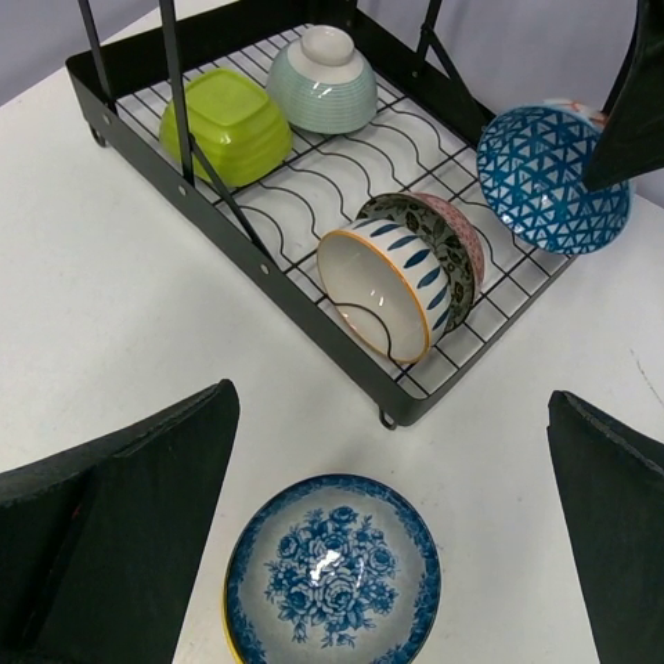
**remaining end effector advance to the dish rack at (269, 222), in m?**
0.294 m.

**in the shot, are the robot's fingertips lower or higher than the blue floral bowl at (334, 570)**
Higher.

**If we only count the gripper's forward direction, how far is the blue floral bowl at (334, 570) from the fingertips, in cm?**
2.1 cm.

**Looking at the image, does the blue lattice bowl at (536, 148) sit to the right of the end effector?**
Yep.

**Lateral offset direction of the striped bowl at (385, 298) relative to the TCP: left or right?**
Left.

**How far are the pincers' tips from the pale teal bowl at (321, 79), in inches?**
17.1 in.

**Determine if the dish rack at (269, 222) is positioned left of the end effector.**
Yep.

